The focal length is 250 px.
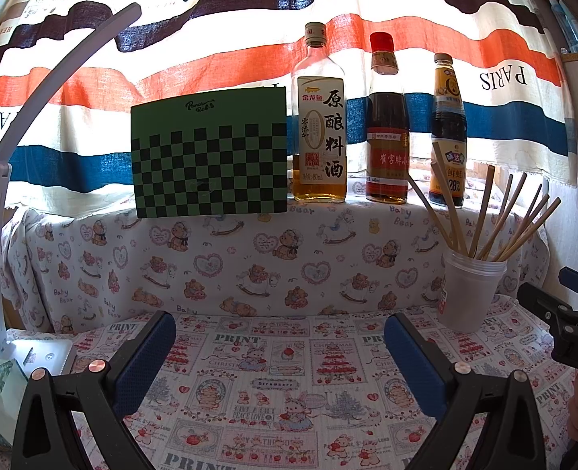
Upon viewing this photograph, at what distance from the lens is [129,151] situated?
0.28 metres

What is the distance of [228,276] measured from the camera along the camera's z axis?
29.6 cm

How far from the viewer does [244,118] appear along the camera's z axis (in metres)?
0.22

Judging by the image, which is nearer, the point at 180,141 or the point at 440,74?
the point at 180,141

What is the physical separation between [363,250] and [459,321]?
16.5 cm

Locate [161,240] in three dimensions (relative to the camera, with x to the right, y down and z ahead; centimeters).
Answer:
(-15.7, 0.6, 27.7)

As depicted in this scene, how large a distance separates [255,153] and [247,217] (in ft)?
0.25

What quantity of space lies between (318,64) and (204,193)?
0.710 ft

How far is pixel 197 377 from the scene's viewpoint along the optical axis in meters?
0.20

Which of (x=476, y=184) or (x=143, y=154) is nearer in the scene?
(x=143, y=154)

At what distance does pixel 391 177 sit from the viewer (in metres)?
0.30

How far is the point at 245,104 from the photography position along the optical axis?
8.59 inches

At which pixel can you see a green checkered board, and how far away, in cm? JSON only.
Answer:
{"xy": [209, 154], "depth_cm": 23.1}

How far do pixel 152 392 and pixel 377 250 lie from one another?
0.30 m

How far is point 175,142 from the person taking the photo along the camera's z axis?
224mm

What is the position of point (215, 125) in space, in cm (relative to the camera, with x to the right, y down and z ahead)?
(-7.2, -11.0, 22.2)

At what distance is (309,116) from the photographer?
0.28 m
